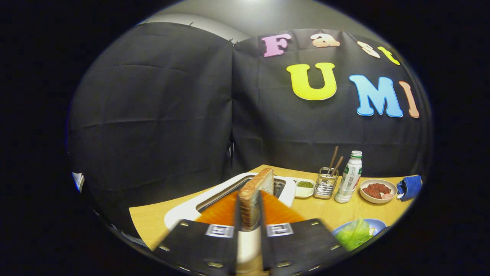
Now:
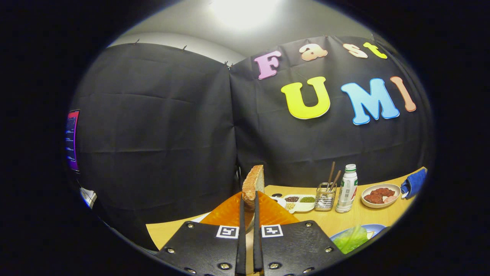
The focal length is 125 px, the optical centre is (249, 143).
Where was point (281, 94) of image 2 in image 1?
[286, 72]
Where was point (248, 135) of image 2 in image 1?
[246, 111]
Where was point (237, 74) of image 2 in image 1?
[242, 50]
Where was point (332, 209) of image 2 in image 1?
[331, 197]
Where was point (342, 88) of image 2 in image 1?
[350, 77]
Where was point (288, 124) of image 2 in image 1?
[290, 103]
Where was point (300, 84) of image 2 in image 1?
[307, 66]
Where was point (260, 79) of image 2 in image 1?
[265, 56]
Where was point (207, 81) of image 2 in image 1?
[209, 53]
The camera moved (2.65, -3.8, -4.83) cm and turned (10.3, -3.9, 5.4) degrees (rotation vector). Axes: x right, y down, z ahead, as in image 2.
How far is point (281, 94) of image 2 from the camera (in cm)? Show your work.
In image 1: (286, 72)
Lens distortion: too large to triangulate
Depth ≈ 82.8 cm
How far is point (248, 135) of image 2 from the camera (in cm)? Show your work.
In image 1: (246, 111)
Lens distortion: too large to triangulate
Depth ≈ 100.1 cm
